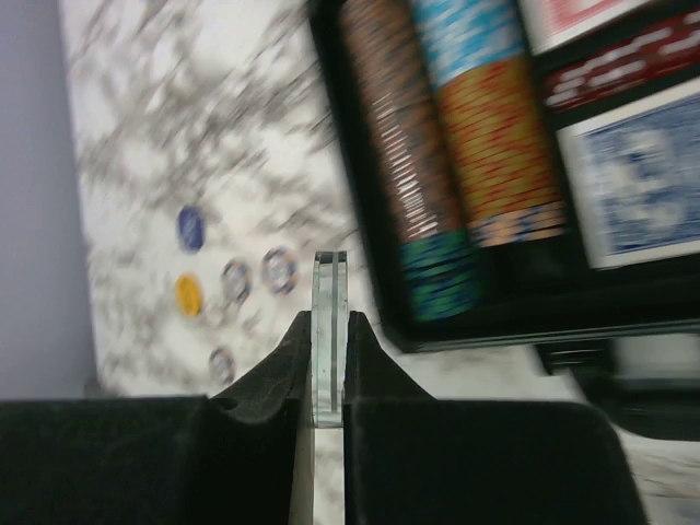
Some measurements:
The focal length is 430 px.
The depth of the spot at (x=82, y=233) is 650 mm.
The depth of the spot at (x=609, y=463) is 31 mm.
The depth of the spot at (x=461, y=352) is 271 mm.
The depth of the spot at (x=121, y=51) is 494 mm.
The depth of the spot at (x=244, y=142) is 376 mm.
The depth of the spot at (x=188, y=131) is 428 mm.
